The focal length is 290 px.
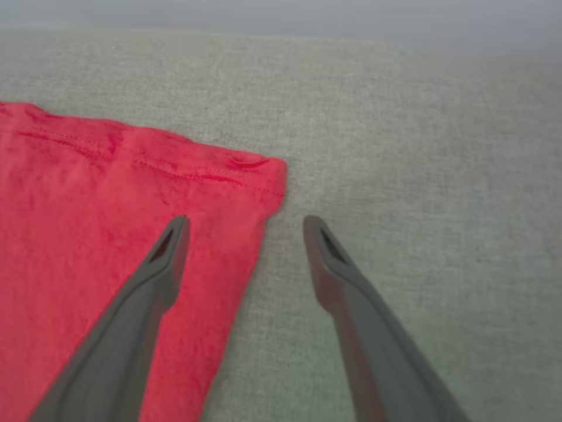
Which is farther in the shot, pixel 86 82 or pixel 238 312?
pixel 86 82

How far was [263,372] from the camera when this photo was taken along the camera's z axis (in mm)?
120

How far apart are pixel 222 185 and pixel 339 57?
0.108 meters

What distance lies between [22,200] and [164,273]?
0.119 m

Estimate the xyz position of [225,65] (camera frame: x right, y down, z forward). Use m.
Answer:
(-0.033, -0.088, 0.167)

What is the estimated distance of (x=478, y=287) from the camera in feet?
0.451

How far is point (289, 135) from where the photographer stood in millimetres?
153

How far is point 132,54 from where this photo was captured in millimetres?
166

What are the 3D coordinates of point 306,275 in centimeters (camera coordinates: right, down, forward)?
(1.1, 2.9, 13.2)

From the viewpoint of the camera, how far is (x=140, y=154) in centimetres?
14.0

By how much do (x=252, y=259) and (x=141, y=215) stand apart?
58mm

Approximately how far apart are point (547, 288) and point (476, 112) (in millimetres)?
94

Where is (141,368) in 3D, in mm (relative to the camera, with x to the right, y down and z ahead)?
(-31, 35, 60)

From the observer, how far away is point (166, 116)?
0.151m

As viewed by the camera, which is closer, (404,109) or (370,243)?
(370,243)

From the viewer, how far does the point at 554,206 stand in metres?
0.152

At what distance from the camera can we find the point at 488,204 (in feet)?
0.490

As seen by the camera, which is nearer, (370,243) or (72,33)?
(370,243)

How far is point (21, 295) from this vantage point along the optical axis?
0.386ft

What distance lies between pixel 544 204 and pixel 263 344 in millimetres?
152

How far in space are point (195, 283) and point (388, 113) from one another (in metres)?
0.134
